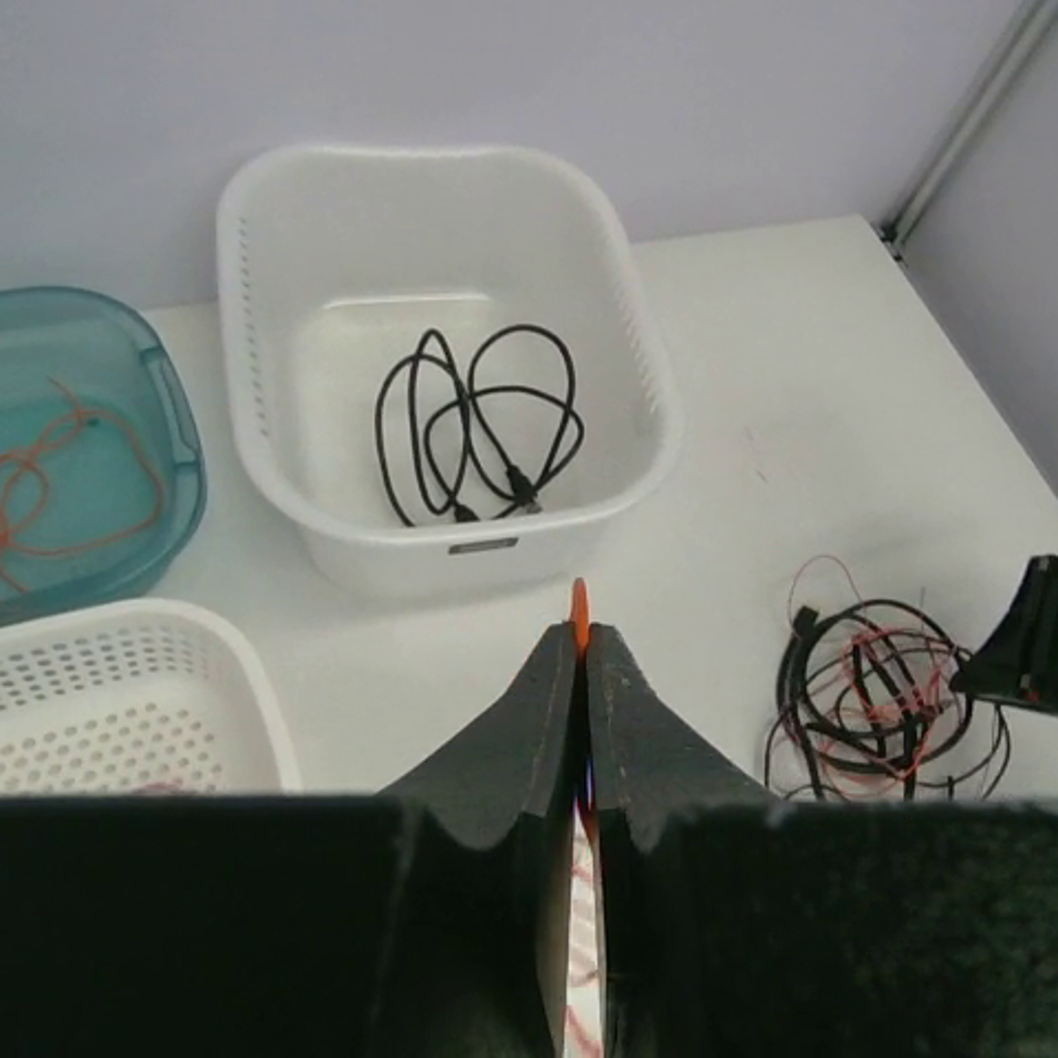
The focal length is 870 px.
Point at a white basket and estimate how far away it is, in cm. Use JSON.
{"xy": [353, 247], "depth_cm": 71.2}
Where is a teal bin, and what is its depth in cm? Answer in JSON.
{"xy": [40, 439], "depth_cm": 64.2}
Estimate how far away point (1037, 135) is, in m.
0.84
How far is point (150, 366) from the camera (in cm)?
60.1
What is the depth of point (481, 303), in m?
0.78
